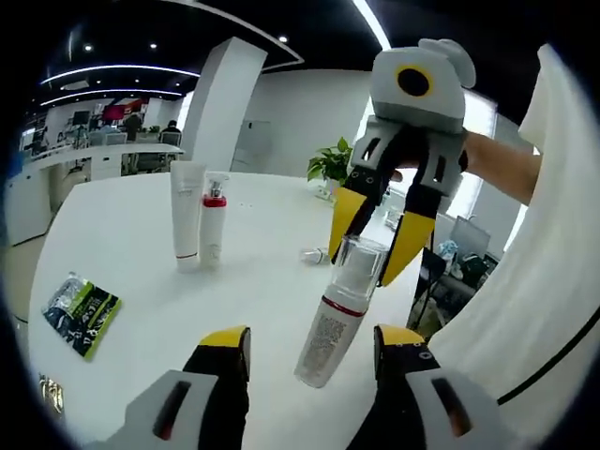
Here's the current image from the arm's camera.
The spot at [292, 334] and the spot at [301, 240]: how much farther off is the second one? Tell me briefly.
Close to 0.29 meters.
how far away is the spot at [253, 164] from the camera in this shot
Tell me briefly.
Maybe 3.27 meters.
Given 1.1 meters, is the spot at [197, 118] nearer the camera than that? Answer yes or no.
no
